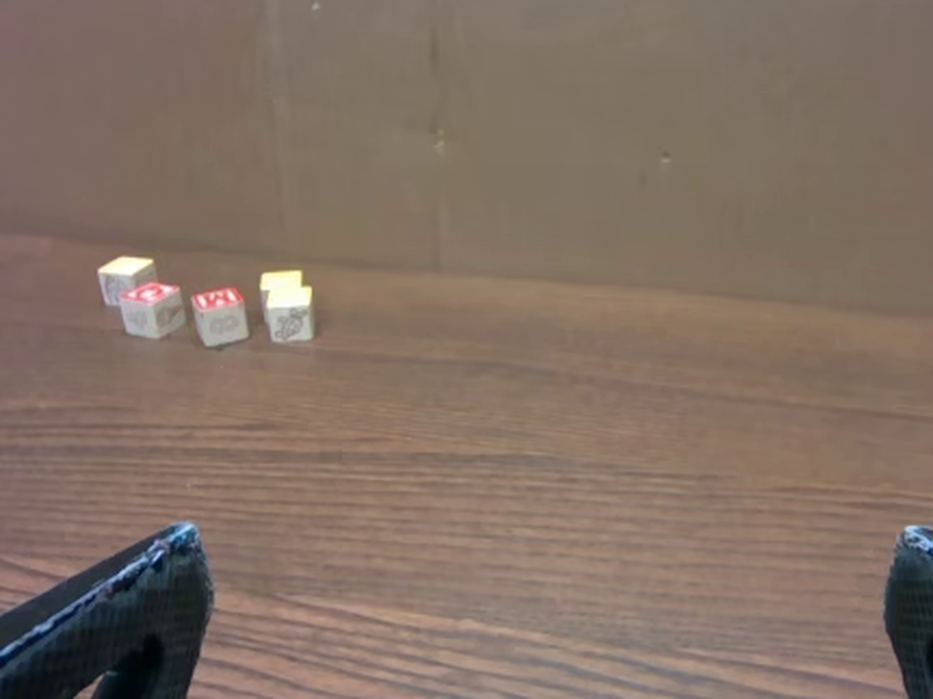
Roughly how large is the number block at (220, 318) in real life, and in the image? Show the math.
True size ≈ 3.7 cm
Edge pixels: (216, 291), (224, 342)
Size in the image = √((224 - 216)² + (342 - 291)²) = 52 px
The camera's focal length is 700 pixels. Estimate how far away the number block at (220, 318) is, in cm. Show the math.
Distance from the camera = focal length · true size / size in the image = 700 · 3.7 / 52 = 49.8 cm
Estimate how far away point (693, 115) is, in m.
0.556
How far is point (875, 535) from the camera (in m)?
0.362
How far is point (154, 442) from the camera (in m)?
0.402
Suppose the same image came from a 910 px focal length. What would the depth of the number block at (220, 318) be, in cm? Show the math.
Distance from the camera = focal length · true size / size in the image = 910 · 3.7 / 52 = 64.8 cm
